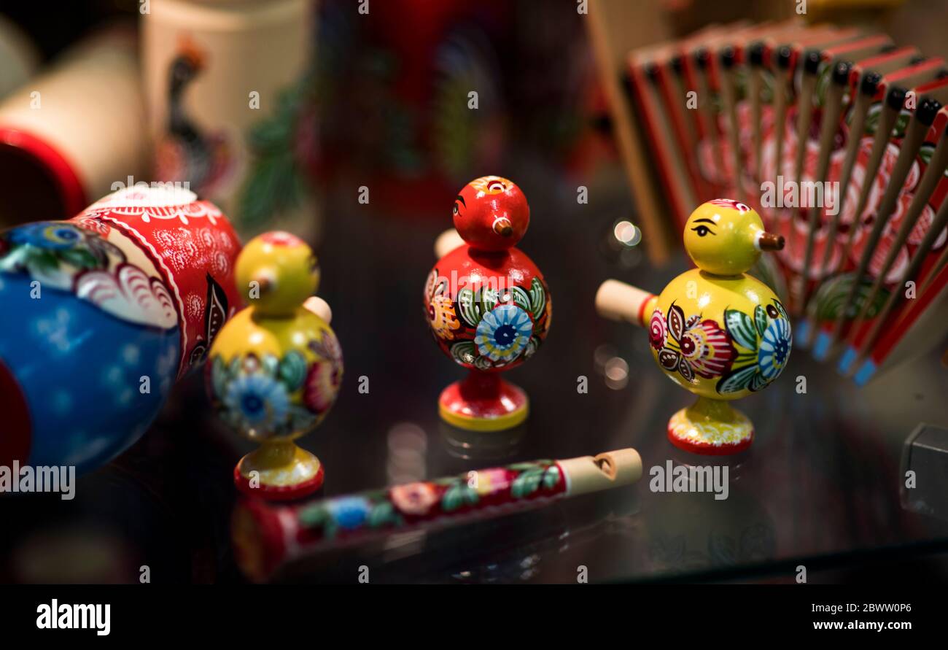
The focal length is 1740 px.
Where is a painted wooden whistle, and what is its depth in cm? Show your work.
Position in the image: (417, 505)
Opposite edges: (235, 543), (639, 463)
Size in pixels = sqrt((639 - 235)^2 + (543 - 463)^2) = 412 px
Real size: about 13.9 cm
Depth = focal length * real size / size in pixels = 1740 * 13.9 / 412 = 58.7 cm
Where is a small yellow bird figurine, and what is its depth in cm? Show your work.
Position in the image: (276, 366)
Opposite edges: (276, 499), (278, 232)
Size in pixels = sqrt((278 - 276)^2 + (499 - 232)^2) = 267 px
Real size: about 9.0 cm
Depth = focal length * real size / size in pixels = 1740 * 9.0 / 267 = 58.7 cm
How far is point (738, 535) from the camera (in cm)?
62.4
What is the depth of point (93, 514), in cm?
62.9
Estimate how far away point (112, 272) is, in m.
0.600
